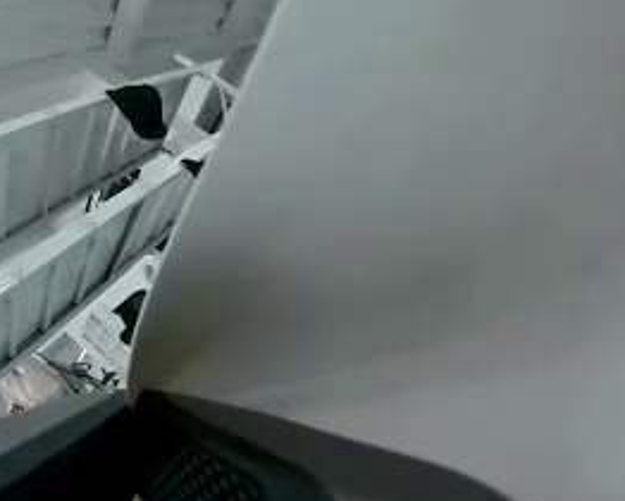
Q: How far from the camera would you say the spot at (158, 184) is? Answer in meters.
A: 1.02 m
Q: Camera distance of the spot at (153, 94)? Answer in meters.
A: 1.10 m
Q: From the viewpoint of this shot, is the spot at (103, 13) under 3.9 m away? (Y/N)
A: Y
